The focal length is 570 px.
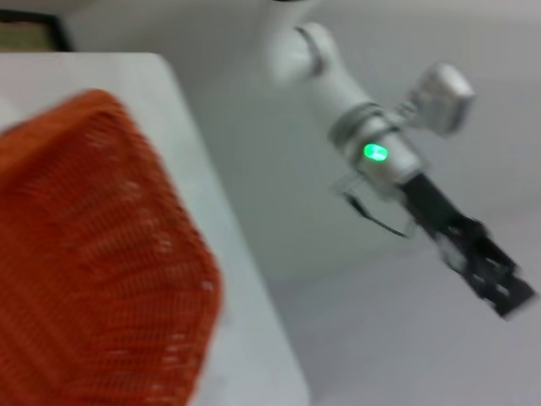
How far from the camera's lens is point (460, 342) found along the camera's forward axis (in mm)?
1019

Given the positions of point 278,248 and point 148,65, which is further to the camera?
point 278,248

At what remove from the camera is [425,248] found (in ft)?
3.861

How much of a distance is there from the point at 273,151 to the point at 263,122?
3.05 inches

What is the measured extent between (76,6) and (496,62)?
1.273m

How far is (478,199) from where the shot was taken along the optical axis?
1150 mm

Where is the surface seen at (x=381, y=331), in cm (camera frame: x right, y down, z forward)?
(21.8, 25.2, 112.1)

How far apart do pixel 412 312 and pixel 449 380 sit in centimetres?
15.1

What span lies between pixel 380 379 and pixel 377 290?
0.191m

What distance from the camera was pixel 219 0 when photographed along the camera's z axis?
143.9 cm

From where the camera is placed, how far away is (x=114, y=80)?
0.686 m

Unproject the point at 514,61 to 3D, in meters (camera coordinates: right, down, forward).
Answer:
(0.454, -0.263, 1.072)

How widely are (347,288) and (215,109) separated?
0.593 m

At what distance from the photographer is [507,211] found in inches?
44.31

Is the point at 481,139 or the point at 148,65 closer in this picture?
the point at 148,65

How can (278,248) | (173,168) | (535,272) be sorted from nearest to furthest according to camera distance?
(173,168) < (535,272) < (278,248)

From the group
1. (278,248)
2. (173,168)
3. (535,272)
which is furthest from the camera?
(278,248)

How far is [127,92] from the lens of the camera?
2.314 ft

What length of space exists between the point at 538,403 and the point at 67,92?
0.819 meters

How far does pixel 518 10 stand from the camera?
41.47 inches

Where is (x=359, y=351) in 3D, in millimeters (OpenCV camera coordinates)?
(173, 291, 1121)

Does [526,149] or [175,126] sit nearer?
[175,126]

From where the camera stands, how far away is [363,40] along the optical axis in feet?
3.939
